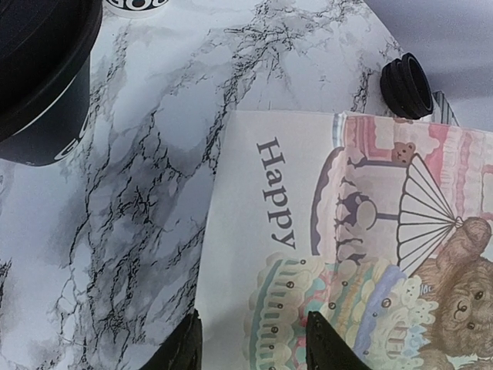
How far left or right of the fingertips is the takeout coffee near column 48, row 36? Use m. 0.057 m to the left
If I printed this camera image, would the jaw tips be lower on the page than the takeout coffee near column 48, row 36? yes
